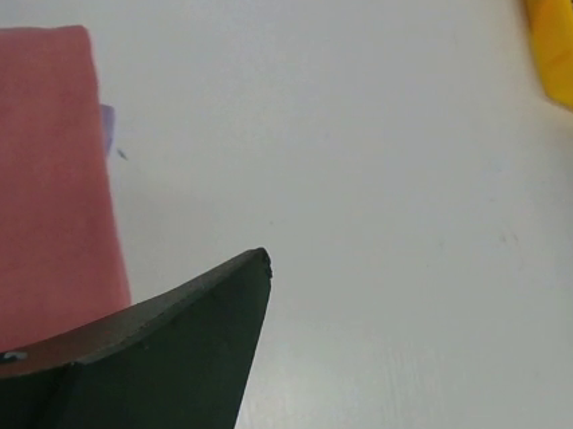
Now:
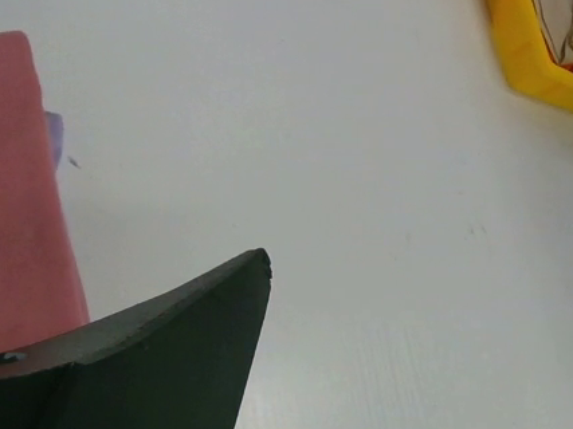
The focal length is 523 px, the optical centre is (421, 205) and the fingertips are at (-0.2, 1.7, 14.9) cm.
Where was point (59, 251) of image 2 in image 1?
[107, 240]
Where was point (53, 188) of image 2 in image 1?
[104, 178]
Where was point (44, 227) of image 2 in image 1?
[95, 216]
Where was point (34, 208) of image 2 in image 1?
[86, 198]
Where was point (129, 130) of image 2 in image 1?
[175, 125]
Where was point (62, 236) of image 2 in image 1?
[111, 226]
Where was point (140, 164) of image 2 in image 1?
[183, 158]
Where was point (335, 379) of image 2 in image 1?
[360, 383]
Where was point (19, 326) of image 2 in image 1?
[68, 312]
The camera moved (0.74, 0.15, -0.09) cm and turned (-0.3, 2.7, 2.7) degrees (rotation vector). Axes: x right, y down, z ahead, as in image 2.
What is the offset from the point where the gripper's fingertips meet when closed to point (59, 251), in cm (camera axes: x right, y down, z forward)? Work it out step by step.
In image 1: (107, 240)
Lens distortion: small
With the camera's turn undone = (107, 240) rotated by (0.3, -2.7, -2.7) degrees = (75, 254)
Disparity in x = 75 - 59 = 16 px
Pixels from centre = 75 - 421 = -346 px
Depth = (focal length · move right - pixels from centre · move ahead) / disparity = (523 · 0.74 - (-346) · (-0.09)) / 16 = (387.02 - 31.14) / 16 = 355.88 / 16 = 22.2 cm
Right of the camera = (x - centre x) · depth / focal length = (59 - 421) · 22.2 / 523 = -15.4 cm
Down from the camera = (y - centre y) · depth / focal length = (251 - 205) · 22.2 / 523 = 2.0 cm
Offset = (right, down, depth) - fingertips = (-15.4, 2.0, 22.2) - (-0.2, 1.7, 14.9) = (-15.2, 0.3, 7.3) cm
Is that point where the fingertips would close? no
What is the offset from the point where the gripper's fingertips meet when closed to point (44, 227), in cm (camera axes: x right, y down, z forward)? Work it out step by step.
In image 1: (95, 216)
Lens distortion: small
With the camera's turn undone = (95, 216) rotated by (0.3, -2.7, -2.7) degrees = (61, 230)
Disparity in x = 61 - 44 = 17 px
Pixels from centre = 61 - 421 = -360 px
Depth = (focal length · move right - pixels from centre · move ahead) / disparity = (523 · 0.74 - (-360) · (-0.09)) / 17 = (387.02 - 32.4) / 17 = 354.62 / 17 = 20.9 cm
Right of the camera = (x - centre x) · depth / focal length = (44 - 421) · 20.9 / 523 = -15.1 cm
Down from the camera = (y - centre y) · depth / focal length = (227 - 205) · 20.9 / 523 = 0.9 cm
Offset = (right, down, depth) - fingertips = (-15.1, 0.9, 20.9) - (-0.2, 1.7, 14.9) = (-14.9, -0.8, 6.0) cm
Is that point where the fingertips would close? no
